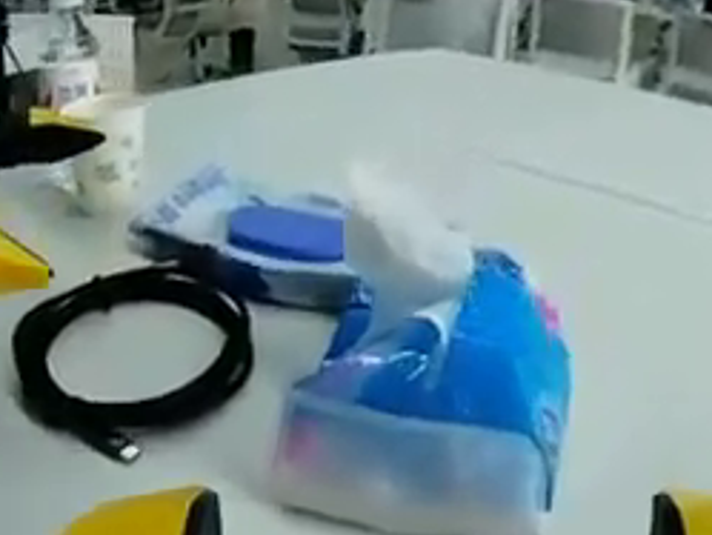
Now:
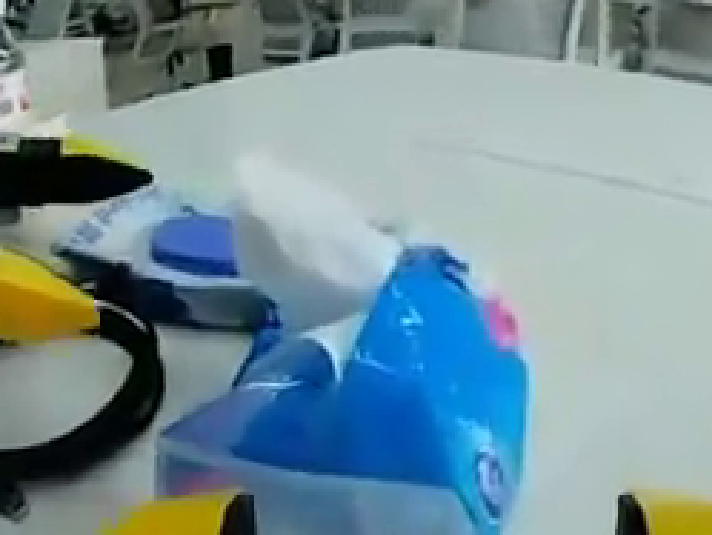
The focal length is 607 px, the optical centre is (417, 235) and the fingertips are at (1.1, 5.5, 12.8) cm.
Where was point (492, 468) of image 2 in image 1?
[552, 422]
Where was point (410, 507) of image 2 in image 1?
[492, 448]
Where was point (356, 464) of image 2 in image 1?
[457, 414]
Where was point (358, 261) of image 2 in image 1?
[447, 258]
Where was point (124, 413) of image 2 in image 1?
[222, 375]
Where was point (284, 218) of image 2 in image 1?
[391, 219]
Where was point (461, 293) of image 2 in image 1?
[521, 288]
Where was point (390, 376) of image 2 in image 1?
[482, 347]
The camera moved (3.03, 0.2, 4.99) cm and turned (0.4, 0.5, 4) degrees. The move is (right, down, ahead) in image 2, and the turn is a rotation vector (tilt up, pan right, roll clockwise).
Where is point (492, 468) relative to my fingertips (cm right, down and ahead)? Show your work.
In image 1: (552, 422)
Lens distortion: too large to triangulate
Depth by eye: about 14.7 cm
Right of the camera: about 1.9 cm
Down from the camera: about 6.0 cm
Offset = (right, down, depth) - fingertips = (1.9, 6.0, 14.7) - (1.1, 5.5, 12.8) = (0.8, 0.5, 1.9) cm
Would the fingertips close on that exact spot? no
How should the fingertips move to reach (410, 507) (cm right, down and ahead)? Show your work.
In image 1: (492, 448)
Lens distortion: too large to triangulate
Depth by eye: about 14.0 cm
Right of the camera: about -0.2 cm
Down from the camera: about 6.8 cm
Offset = (right, down, depth) - fingertips = (-0.2, 6.8, 14.0) - (1.1, 5.5, 12.8) = (-1.3, 1.3, 1.2) cm
Would the fingertips close on that exact spot? maybe
